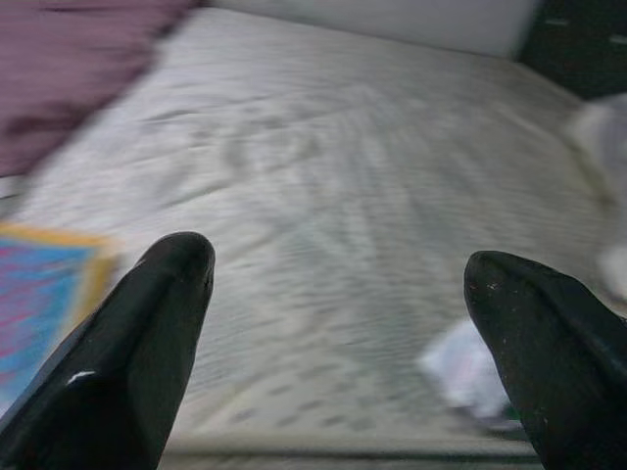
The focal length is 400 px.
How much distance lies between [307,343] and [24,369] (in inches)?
6.74

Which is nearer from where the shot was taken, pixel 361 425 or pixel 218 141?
pixel 361 425

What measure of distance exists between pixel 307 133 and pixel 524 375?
0.542 m

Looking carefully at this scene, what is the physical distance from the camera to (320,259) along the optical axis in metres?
0.364

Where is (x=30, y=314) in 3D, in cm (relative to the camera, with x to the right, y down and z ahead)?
(-18.1, 4.9, 25.3)

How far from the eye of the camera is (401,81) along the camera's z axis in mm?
919

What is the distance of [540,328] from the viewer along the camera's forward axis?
2.83 inches

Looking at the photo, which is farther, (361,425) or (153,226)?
(153,226)

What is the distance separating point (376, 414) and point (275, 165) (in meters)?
0.324

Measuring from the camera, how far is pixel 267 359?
0.896ft

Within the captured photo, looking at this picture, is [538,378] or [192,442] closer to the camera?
[538,378]

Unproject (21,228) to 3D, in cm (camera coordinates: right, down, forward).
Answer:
(-22.1, -0.6, 29.9)

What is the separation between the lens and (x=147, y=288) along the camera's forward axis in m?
0.071

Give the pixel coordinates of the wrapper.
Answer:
(470, 376)

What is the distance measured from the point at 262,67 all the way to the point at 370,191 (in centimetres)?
48.7

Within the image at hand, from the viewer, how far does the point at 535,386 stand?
73mm

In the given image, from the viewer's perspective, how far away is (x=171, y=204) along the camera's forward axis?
395mm

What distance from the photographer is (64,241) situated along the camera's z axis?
30.3 cm
